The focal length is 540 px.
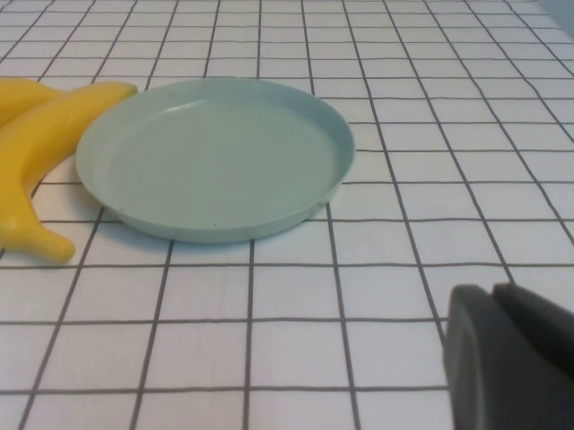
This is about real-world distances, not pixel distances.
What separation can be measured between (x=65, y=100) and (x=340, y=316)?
0.26 m

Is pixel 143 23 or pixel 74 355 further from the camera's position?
pixel 143 23

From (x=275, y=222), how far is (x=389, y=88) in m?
0.23

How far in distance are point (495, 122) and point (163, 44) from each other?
33.5cm

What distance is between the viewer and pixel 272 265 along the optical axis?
31.4 centimetres

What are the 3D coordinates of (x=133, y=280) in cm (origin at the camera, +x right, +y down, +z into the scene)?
(-8.4, 3.0, 30.3)

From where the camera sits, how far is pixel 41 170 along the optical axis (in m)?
0.37

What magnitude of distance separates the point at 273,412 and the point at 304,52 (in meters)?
0.41

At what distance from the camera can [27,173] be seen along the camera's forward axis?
34.7cm

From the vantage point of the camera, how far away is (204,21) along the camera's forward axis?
61.3cm

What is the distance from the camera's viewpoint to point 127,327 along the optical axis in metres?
0.28

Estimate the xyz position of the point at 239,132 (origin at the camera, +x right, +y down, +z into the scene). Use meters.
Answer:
(-0.036, -0.073, 0.421)

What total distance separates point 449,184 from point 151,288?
21.3 cm

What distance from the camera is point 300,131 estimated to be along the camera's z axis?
1.382 feet

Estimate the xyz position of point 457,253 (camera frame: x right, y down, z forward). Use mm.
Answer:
(103, 16, 326)

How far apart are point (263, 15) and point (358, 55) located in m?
0.15

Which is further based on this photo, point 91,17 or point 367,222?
point 91,17

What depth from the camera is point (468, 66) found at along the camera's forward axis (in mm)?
532

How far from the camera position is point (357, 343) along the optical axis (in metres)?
0.27

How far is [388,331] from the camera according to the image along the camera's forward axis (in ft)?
0.92

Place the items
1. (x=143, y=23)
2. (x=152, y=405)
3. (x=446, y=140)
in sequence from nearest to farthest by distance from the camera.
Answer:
1. (x=152, y=405)
2. (x=446, y=140)
3. (x=143, y=23)

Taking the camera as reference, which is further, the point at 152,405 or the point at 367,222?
the point at 367,222

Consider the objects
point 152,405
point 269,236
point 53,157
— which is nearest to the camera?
point 152,405
